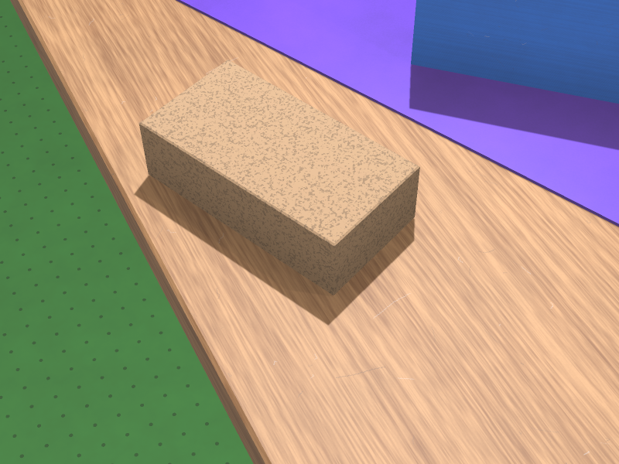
Seen from the camera, pixel [158, 88] lies at a depth of 56.9 cm.
The box @ [281, 173] has a depth from the camera of 47.1 cm.
The camera depth at pixel [482, 45] is 55.3 cm.
Pixel [241, 60] has a depth from the camera of 58.4 cm.
As far as I can tell, pixel [508, 26] is 53.9 cm from the camera.
The distance from the camera to pixel [463, 175] is 52.2 cm.
Pixel [183, 162] sits 48.9 cm from the camera.
The image puts pixel [131, 165] at a depth of 52.8 cm.
